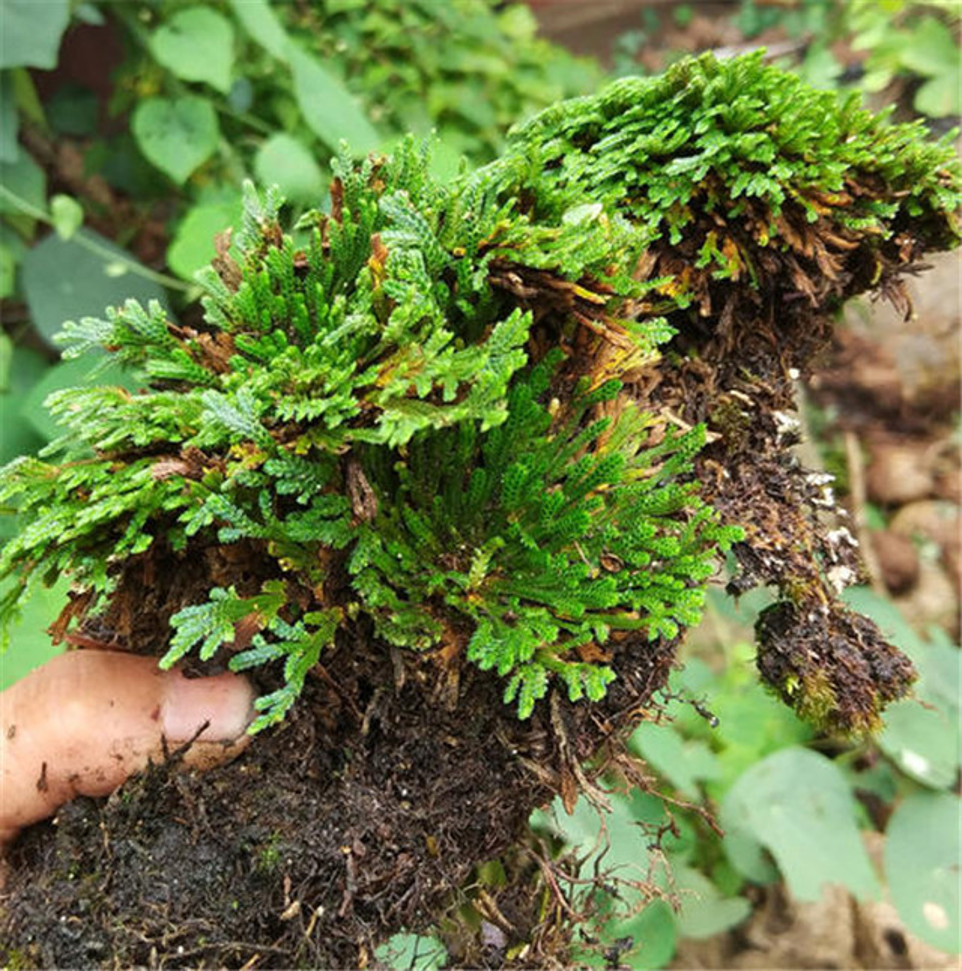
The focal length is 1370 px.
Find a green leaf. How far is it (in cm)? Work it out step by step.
Location: (926, 866)
Opposite edges: (920, 792), (934, 946)
Size in the image = √((934 - 920)² + (946 - 792)²) = 155 px
Actual size ≈ 4.6 cm
Distance from the camera = focal length × actual size / size in the image = 1370 × 4.6 / 155 = 40.7 cm
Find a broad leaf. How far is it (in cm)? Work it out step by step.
Location: (800, 824)
Opposite edges: (749, 770), (872, 898)
Size in the image = √((872 - 749)² + (898 - 770)²) = 178 px
Actual size ≈ 5.2 cm
Distance from the camera = focal length × actual size / size in the image = 1370 × 5.2 / 178 = 40.0 cm
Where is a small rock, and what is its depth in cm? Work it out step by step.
Location: (899, 472)
Opposite edges: (866, 486), (931, 460)
Size in the image = √((931 - 866)² + (486 - 460)²) = 70 px
Actual size ≈ 3.0 cm
Distance from the camera = focal length × actual size / size in the image = 1370 × 3.0 / 70 = 58.7 cm
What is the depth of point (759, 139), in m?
0.284
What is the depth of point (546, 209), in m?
0.280
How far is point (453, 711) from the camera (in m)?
0.288
